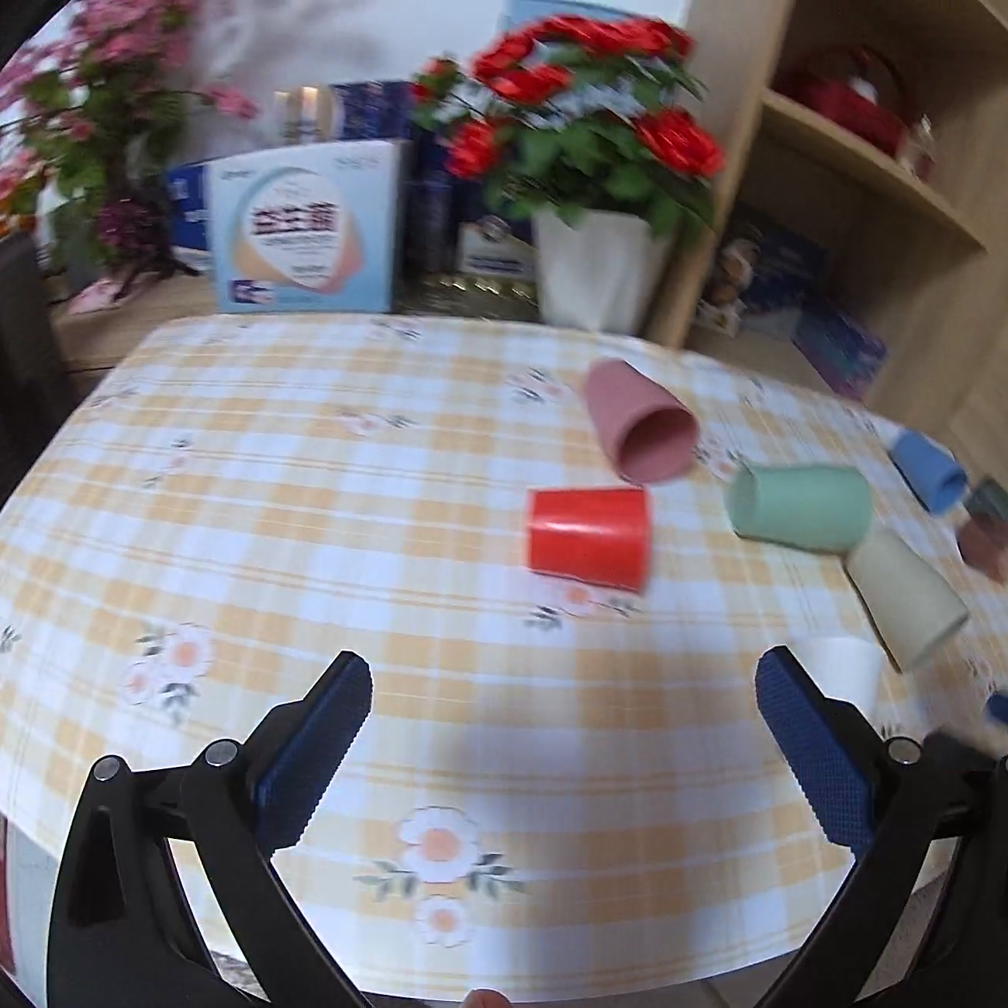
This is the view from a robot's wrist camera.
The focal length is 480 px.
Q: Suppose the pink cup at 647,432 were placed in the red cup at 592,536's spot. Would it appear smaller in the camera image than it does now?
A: no
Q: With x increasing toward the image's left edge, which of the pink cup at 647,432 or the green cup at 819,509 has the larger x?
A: the pink cup
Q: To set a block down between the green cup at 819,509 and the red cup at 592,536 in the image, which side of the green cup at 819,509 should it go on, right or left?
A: left
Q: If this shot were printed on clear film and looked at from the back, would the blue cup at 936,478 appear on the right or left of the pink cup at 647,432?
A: left
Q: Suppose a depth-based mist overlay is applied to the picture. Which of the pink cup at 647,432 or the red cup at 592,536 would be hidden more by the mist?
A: the pink cup
